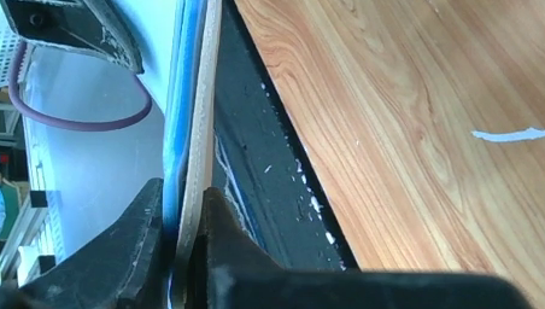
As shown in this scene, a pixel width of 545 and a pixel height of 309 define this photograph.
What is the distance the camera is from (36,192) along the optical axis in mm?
780

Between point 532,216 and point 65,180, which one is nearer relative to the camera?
point 532,216

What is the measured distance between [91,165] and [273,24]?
0.37 meters

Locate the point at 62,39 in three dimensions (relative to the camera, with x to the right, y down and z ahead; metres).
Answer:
(-0.097, -0.053, 0.227)

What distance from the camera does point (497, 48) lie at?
24.7 cm

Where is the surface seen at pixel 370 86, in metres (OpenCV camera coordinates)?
(0.055, -0.039, 0.302)

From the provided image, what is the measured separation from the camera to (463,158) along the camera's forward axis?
25.8cm

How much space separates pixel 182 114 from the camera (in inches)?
4.40

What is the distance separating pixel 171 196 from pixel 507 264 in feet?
0.60

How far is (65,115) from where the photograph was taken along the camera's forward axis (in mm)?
728

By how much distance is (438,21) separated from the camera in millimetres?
269

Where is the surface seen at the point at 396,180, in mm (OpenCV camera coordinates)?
(65, 13, 287)

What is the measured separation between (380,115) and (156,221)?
209 mm

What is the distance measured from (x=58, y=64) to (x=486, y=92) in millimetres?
680

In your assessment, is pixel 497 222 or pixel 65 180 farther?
pixel 65 180

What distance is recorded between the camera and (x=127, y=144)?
0.56 meters

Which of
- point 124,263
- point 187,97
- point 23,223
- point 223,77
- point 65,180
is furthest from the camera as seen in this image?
point 23,223

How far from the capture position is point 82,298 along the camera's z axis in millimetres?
68

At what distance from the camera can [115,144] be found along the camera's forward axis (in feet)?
1.90

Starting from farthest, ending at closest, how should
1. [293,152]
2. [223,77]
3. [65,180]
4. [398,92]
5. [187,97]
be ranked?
1. [65,180]
2. [223,77]
3. [293,152]
4. [398,92]
5. [187,97]

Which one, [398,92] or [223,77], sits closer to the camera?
[398,92]

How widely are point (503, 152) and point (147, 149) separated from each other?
0.35 m

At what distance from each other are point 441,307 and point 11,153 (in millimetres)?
4640
